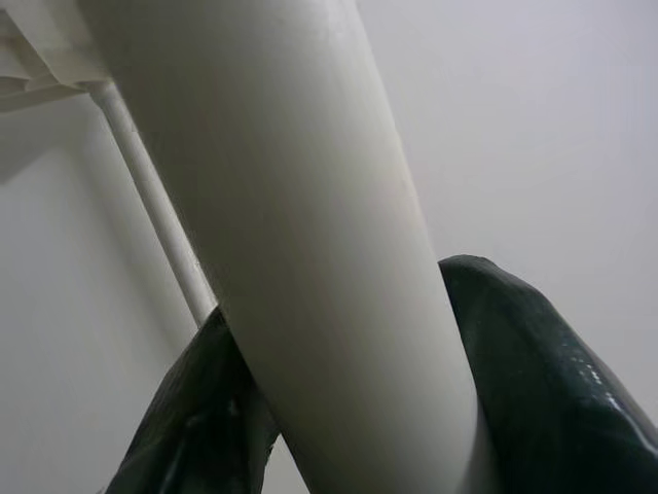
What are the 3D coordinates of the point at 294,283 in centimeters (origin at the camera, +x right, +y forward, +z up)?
(-0.5, 5.5, -0.6)

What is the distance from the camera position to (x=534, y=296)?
0.07 meters

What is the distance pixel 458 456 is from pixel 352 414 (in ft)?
0.06

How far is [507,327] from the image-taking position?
0.214 feet

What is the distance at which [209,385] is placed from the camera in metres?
0.06

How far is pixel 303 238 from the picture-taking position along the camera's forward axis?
0.178ft

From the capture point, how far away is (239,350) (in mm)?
63

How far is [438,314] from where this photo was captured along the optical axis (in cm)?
6.1

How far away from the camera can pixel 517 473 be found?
62 mm

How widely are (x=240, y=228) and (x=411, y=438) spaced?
37 millimetres

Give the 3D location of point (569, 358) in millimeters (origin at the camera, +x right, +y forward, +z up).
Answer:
(33, 58, -16)

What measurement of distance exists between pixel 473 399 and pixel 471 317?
0.046ft

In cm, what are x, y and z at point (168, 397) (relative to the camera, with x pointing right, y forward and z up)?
(-2.3, 6.0, -2.3)

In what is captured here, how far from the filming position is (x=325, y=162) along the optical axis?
0.05 m

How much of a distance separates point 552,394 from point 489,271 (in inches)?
0.88

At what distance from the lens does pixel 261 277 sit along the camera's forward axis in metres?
0.06
